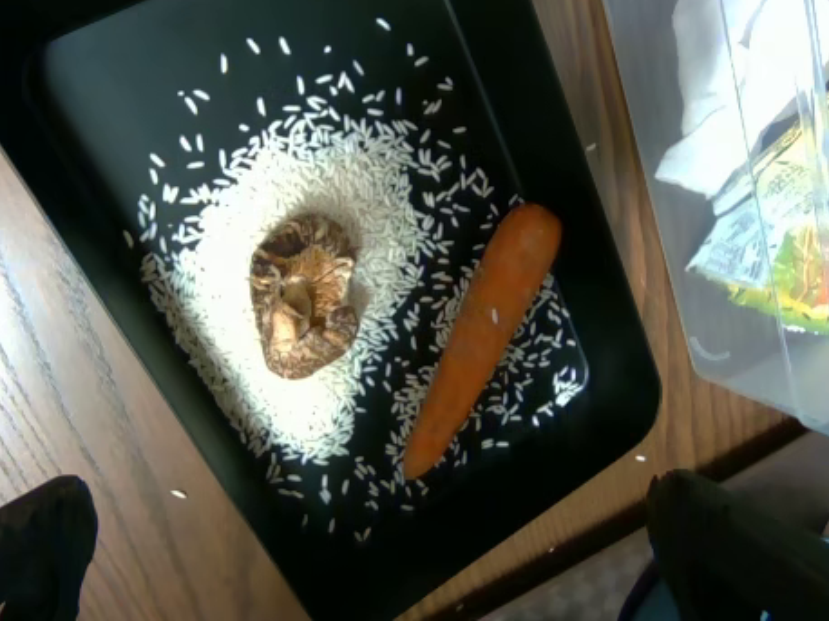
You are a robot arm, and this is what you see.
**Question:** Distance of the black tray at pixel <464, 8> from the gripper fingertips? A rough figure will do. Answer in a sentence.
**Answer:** The gap is 22 cm.

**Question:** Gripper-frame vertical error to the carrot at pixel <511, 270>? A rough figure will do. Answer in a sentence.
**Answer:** Go 3 cm down.

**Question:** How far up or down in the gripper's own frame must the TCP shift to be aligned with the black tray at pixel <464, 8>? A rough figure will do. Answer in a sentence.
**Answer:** The gripper should go 7 cm up.

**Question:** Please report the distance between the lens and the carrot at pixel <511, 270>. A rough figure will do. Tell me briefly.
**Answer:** 25 cm.

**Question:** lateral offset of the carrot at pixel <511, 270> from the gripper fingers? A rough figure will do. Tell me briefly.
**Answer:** 6 cm to the right, approximately.

